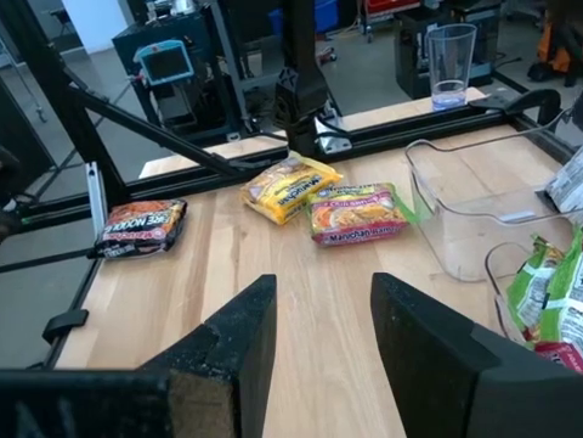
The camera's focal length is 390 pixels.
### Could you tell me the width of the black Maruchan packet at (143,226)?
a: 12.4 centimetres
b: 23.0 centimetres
a

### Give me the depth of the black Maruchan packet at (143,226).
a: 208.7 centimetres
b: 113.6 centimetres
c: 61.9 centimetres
c

